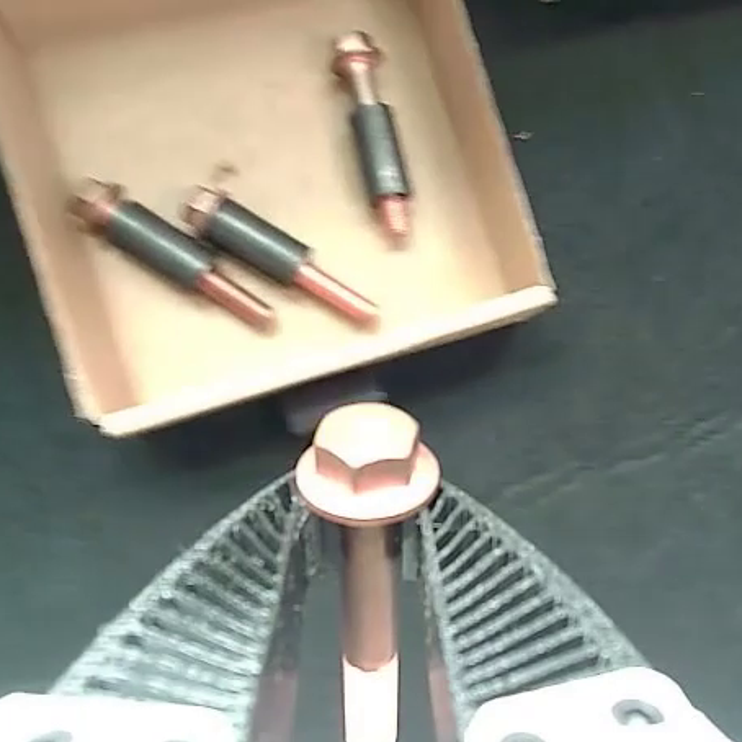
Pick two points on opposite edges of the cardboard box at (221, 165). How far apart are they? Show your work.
Real span ≈ 15.7 cm
Edges: (19, 224), (489, 88)
Span in the image = √((489 - 19)² + (224 - 88)²) = 489 px
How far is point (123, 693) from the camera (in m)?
0.080
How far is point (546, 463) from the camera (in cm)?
28.1
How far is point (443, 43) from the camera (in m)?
0.273
